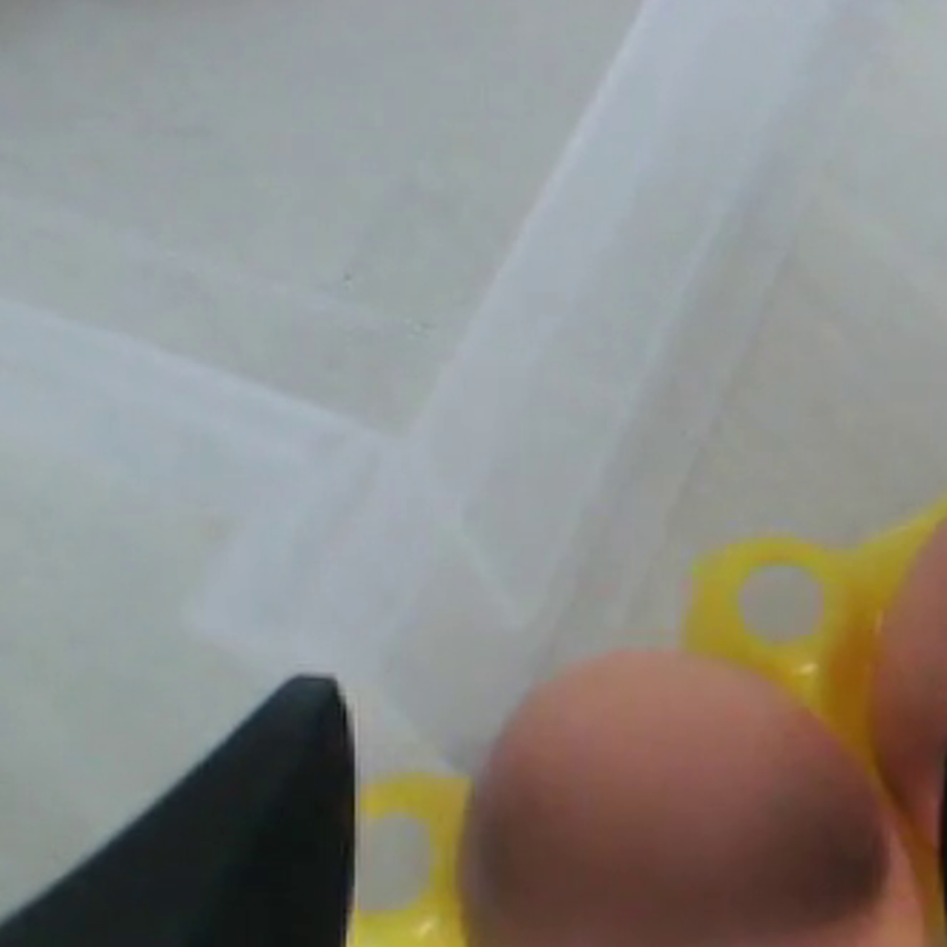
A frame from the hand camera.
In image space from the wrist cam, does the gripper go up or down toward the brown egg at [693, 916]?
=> Nudge it down.
